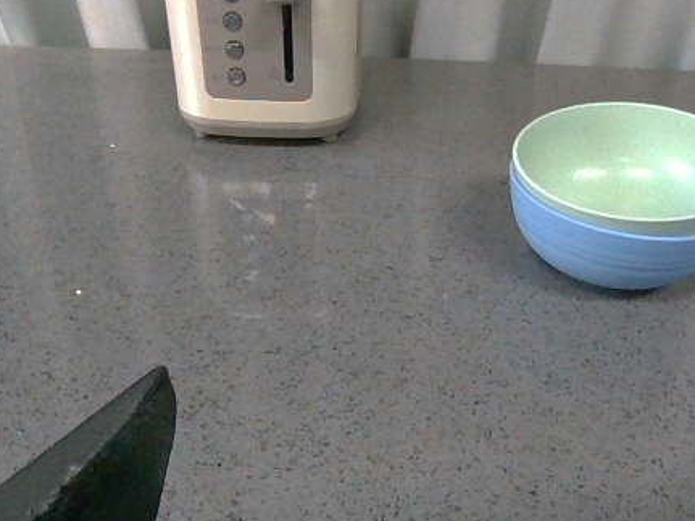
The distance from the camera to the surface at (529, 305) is 36.4 cm.
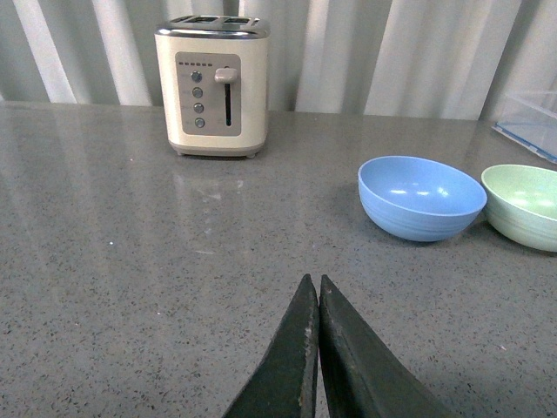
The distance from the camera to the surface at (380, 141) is 64.1 cm.
